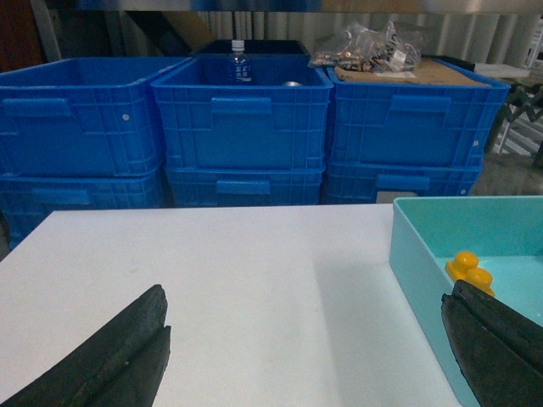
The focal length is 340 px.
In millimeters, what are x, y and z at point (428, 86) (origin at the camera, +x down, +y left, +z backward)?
(-226, -263, -611)

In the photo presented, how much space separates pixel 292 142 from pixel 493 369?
1.878ft

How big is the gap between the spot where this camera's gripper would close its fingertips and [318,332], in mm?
313

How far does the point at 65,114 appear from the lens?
0.546 metres

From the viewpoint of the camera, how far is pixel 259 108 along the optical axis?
576 mm

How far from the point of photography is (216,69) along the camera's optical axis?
3.009 ft

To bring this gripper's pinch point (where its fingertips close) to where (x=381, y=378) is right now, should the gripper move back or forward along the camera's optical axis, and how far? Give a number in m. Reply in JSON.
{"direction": "forward", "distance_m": 0.241}

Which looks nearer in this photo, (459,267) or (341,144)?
(459,267)

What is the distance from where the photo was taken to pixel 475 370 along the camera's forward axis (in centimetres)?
8.8

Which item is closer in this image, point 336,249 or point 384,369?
point 384,369

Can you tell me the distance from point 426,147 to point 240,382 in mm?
548

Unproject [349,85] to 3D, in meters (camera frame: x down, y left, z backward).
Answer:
(-0.228, -0.123, -0.612)

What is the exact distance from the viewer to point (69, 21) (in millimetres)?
955

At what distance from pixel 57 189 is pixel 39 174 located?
1.53 inches

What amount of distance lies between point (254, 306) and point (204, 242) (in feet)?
0.526

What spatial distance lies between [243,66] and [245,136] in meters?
0.331

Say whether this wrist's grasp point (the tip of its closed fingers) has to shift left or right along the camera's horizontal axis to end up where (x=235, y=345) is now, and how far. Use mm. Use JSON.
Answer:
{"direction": "left", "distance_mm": 58}

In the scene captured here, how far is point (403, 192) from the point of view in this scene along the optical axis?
707 millimetres

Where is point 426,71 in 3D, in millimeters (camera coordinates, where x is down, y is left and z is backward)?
(-330, -341, -801)

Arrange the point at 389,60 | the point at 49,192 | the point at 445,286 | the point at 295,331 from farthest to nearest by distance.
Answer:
the point at 389,60
the point at 49,192
the point at 295,331
the point at 445,286

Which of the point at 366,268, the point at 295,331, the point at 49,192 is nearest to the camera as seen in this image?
the point at 295,331

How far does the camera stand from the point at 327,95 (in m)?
0.587

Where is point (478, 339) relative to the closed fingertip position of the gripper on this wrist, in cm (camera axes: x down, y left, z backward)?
(0.9, -4.0, 1.5)

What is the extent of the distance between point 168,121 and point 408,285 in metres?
0.471

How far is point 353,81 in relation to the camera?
24.30 inches

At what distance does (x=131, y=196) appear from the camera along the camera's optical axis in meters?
0.621

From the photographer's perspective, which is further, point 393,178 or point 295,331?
point 393,178
